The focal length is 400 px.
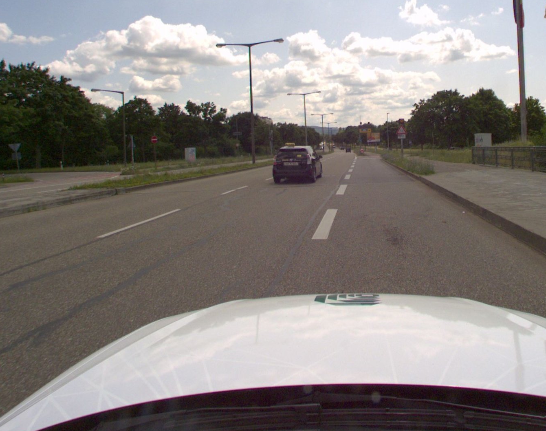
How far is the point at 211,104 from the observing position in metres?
79.4

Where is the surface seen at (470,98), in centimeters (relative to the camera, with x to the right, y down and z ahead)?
(3706, -2111, 6686)

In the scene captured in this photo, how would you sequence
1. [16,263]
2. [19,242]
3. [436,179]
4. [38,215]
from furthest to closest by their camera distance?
[436,179], [38,215], [19,242], [16,263]

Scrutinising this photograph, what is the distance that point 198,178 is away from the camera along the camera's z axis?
2028 centimetres

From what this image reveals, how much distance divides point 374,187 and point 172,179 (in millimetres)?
8748

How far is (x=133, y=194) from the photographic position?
14.2 metres

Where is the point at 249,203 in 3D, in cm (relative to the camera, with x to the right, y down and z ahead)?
(-55, -34, 1079)

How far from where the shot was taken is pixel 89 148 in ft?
240

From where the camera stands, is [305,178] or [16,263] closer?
[16,263]

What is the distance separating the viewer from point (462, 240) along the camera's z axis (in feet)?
19.7

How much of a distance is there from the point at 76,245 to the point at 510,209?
25.4ft

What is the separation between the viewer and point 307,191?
1300 cm

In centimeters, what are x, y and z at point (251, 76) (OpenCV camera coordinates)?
(-171, -1110, 3159)

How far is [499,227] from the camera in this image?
6.69m

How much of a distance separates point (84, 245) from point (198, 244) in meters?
1.79

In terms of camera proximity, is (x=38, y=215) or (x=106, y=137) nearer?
(x=38, y=215)

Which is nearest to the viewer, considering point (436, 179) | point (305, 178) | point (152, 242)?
point (152, 242)

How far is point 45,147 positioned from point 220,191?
222 ft

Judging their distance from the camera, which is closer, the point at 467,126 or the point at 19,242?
the point at 19,242

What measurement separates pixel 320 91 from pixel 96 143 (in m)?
40.3

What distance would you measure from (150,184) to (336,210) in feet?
30.1

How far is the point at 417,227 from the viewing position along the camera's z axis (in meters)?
7.13

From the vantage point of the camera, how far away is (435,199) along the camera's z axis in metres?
10.5
